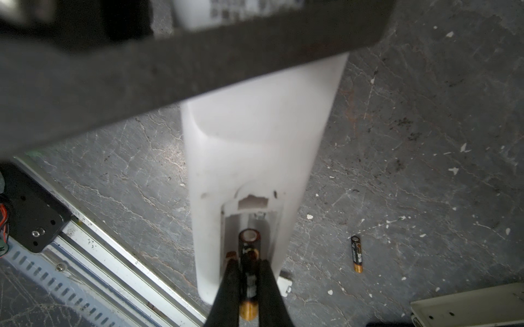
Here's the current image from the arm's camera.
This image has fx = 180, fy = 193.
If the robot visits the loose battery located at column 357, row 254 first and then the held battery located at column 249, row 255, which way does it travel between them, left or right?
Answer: Left.
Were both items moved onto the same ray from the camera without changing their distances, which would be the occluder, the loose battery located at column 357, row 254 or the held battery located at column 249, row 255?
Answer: The held battery.
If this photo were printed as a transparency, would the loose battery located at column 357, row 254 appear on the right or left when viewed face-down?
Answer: Left.
